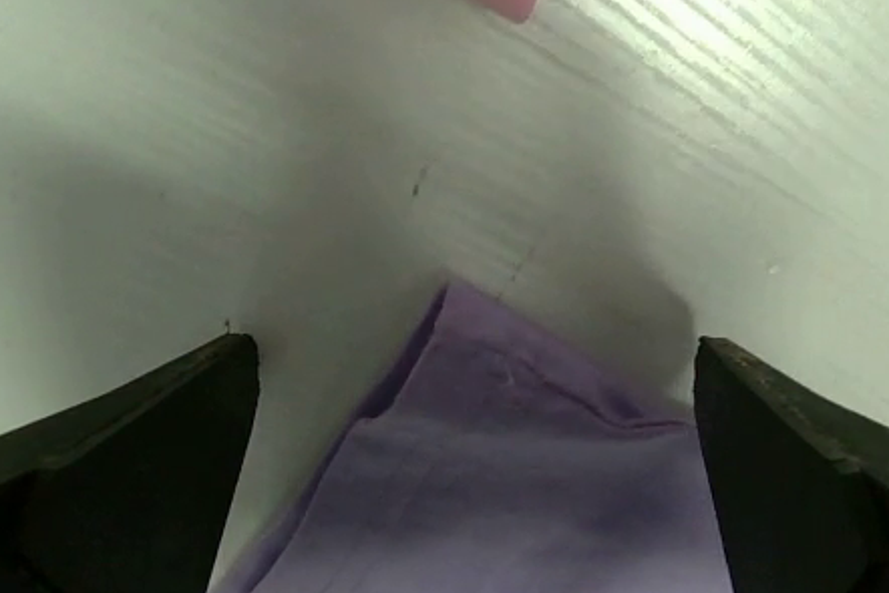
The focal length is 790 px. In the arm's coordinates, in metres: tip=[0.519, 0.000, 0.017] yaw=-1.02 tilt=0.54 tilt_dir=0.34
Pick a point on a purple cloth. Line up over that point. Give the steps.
Purple cloth: at (499, 567)
Where the gripper would land: (469, 345)
Gap right in the image ≈ 0.005 m
Gap up in the image ≈ -0.055 m
Image right, in the arm's axes = (cos(yaw), sin(yaw)) = (cos(-1.02), sin(-1.02)) = (0.523, -0.852)
Image up, in the arm's axes = (-sin(yaw), cos(yaw)) = (0.852, 0.523)
Move = gap right × image right + gap up × image up = 0.005 × (0.523, -0.852) + (-0.055) × (0.852, 0.523) = (-0.044, -0.033) m
Target = tip + move = (0.519, 0.000) + (-0.044, -0.033) = (0.475, -0.033) m
Distance to move = √((-0.044)² + (-0.033)²) = 0.055 m
Lined up before the move (within 0.02 m)? 0.055 ≥ 0.02, so no
